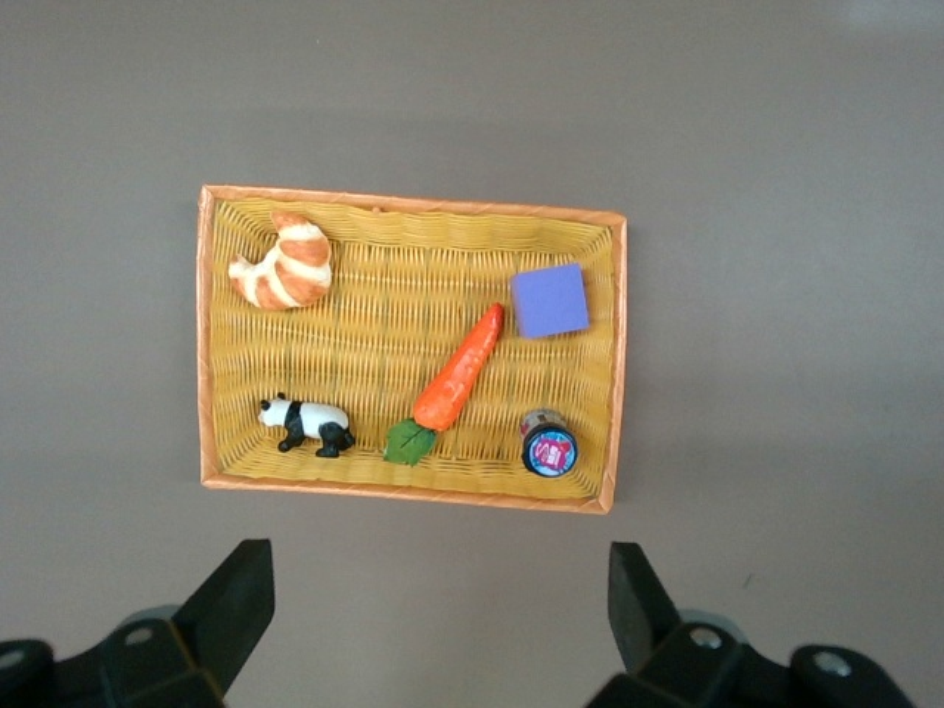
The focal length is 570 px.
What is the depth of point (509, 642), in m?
0.63
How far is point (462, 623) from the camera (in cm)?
62.3
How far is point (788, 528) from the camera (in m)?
0.62
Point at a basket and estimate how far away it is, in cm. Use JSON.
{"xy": [421, 266], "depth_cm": 58.5}
